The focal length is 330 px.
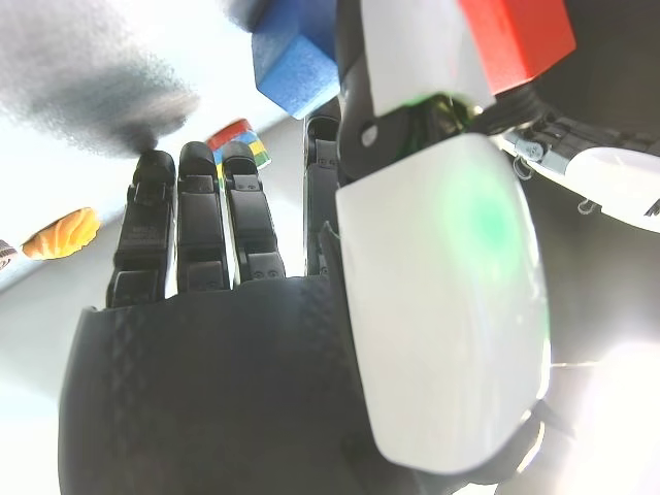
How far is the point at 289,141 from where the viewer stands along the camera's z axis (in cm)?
45.8

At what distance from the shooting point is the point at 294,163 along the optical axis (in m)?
0.45

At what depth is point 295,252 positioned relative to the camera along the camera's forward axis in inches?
16.76

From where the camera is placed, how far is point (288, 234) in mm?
426

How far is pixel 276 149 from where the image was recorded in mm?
453
